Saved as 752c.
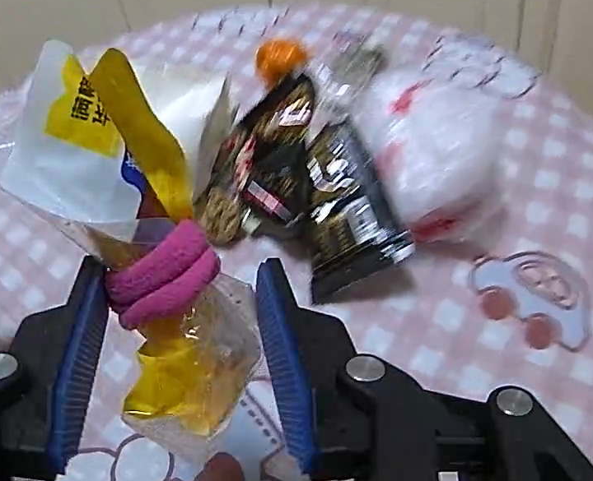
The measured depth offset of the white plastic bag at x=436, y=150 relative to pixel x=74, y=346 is 0.146 meters.
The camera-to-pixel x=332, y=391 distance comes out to 0.083 meters.
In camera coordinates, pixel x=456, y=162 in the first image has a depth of 0.224 meters.
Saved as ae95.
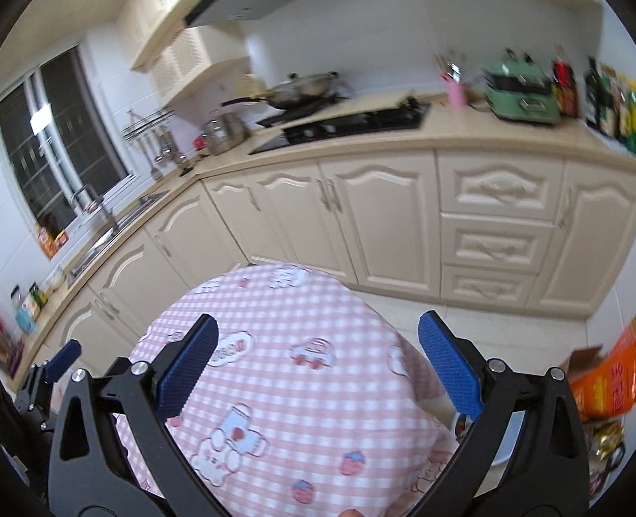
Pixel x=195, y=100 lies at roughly 1.567 meters from the camera.
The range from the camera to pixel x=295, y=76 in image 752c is 0.268 meters.
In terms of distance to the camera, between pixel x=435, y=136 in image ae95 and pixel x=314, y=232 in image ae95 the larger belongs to pixel x=314, y=232 in image ae95.
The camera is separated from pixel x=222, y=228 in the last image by 1.455 meters.
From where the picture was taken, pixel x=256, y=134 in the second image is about 1.548 meters away.
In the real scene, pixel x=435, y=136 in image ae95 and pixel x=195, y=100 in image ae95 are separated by 1.909 meters, point to point.
